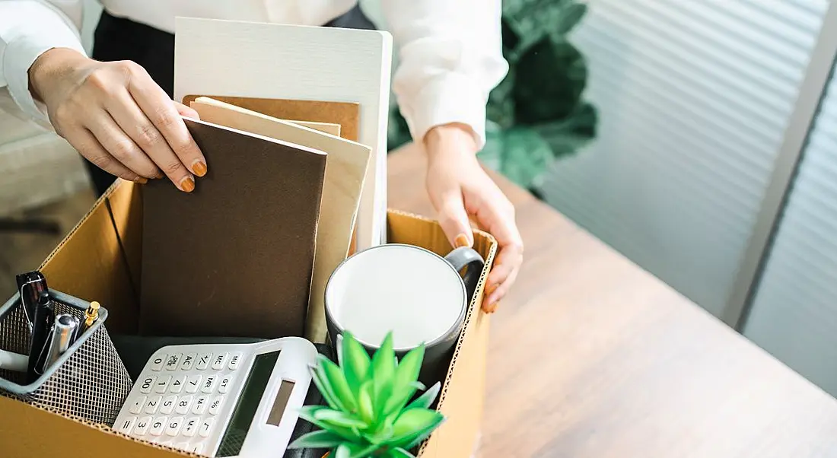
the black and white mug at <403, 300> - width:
9cm
